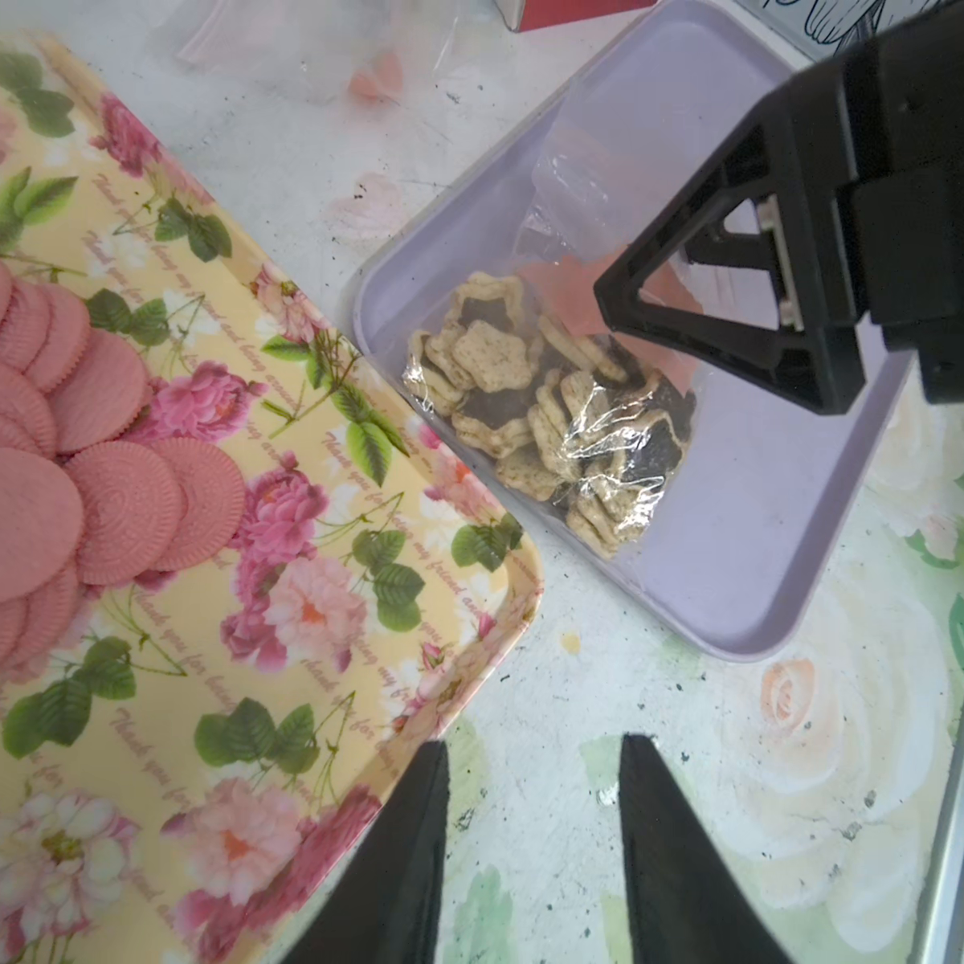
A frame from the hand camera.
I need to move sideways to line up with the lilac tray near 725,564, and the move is 8 centimeters to the right.
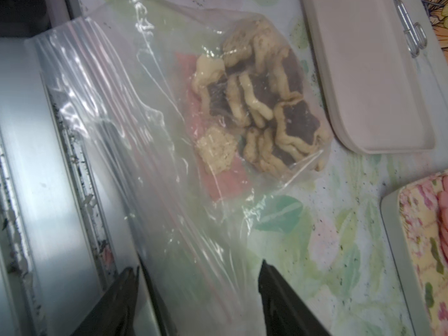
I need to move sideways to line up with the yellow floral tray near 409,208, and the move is 23 centimeters to the right.
